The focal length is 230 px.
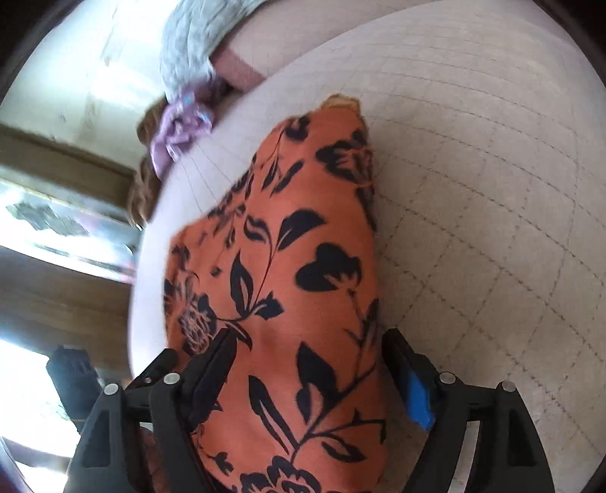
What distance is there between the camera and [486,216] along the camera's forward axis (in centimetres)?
9.6

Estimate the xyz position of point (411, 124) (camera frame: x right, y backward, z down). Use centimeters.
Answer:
(8.1, -13.7, -10.5)

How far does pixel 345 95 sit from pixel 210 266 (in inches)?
8.23

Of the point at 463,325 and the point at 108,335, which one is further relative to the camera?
the point at 108,335

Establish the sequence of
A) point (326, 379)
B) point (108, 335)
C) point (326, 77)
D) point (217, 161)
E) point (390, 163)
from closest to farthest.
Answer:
point (326, 379) < point (390, 163) < point (326, 77) < point (217, 161) < point (108, 335)

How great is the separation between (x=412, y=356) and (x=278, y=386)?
57mm

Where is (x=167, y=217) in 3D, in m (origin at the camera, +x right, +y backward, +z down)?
(-0.310, -0.459, -0.111)

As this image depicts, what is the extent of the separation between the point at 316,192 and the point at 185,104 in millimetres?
511

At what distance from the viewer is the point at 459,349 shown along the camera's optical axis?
0.303 feet

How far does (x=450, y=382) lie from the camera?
0.212 feet

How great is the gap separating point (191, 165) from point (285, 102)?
28.7 centimetres

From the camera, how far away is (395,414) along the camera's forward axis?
102mm

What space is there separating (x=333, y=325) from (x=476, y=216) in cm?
9.8

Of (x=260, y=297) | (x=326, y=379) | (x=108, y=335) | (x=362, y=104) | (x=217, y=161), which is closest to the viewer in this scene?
(x=326, y=379)

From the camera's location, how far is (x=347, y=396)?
7.9 cm

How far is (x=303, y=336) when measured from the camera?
0.291 ft

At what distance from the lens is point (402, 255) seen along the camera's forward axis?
126 millimetres

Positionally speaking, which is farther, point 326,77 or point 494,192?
point 326,77

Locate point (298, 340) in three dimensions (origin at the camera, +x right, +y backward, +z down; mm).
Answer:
(-2, -89, 29)

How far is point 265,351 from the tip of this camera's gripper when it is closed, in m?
0.036

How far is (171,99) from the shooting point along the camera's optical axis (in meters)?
0.385

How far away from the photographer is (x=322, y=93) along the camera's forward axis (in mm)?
217

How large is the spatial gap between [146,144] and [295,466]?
1120 mm

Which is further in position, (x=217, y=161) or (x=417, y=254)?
(x=217, y=161)

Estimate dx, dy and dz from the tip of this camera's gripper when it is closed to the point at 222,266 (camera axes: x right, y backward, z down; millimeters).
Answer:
(-54, -17, -36)

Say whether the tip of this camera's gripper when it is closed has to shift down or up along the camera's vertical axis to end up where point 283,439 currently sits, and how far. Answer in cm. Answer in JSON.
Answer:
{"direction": "down", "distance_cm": 4.2}

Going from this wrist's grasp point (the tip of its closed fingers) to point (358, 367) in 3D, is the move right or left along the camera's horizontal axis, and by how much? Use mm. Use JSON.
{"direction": "right", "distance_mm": 20}
